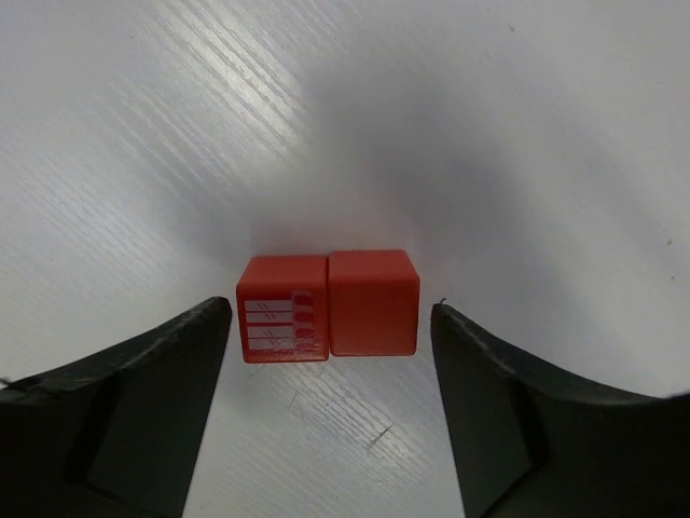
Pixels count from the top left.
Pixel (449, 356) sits 12.2 cm from the camera.
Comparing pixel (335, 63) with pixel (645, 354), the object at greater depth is pixel (645, 354).
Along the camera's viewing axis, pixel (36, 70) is 14.0 cm out.
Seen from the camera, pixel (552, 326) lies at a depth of 17.8 cm.
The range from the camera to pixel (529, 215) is 16.2 cm.
